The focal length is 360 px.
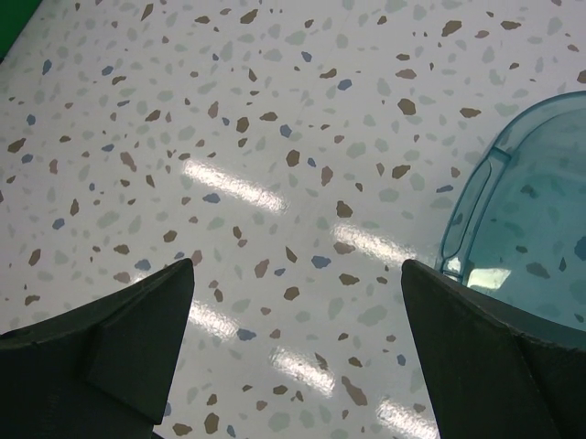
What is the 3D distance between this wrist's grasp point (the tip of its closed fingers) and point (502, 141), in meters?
0.211

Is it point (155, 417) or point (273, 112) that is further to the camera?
point (273, 112)

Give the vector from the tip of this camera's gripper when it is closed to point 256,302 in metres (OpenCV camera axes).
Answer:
(-0.042, 0.059, 0.210)

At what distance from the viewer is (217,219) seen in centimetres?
38.2

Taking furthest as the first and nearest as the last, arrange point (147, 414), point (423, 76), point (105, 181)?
point (105, 181) → point (423, 76) → point (147, 414)

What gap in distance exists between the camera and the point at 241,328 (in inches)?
14.03

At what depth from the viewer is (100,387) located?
8.0cm

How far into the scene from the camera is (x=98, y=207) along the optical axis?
0.407m

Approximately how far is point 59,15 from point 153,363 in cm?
55.6

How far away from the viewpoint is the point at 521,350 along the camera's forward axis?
70 millimetres

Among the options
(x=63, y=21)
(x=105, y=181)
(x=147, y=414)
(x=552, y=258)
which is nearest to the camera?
(x=147, y=414)

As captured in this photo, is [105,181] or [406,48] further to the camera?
[105,181]

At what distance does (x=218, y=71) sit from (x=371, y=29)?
0.179 metres

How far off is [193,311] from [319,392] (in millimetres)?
147

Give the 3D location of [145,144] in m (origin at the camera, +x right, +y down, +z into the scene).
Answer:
(-0.179, -0.092, 0.413)

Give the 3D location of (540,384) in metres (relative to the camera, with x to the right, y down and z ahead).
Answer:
(0.043, 0.029, 0.064)

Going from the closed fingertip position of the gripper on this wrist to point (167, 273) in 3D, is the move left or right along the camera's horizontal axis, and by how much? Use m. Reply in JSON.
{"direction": "left", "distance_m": 0.044}

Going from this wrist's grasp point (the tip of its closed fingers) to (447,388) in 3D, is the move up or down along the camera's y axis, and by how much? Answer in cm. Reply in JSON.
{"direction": "down", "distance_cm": 3.0}

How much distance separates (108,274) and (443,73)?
16.44 inches

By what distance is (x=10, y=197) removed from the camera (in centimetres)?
42.9

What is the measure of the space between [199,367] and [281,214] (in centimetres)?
17.3

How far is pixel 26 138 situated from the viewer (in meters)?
0.441

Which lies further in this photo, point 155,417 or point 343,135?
point 343,135

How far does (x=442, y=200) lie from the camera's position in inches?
13.78

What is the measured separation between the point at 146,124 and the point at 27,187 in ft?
0.545

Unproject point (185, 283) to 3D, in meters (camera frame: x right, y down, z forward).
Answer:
(-0.044, 0.022, 0.136)

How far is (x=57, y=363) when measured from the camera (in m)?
0.066
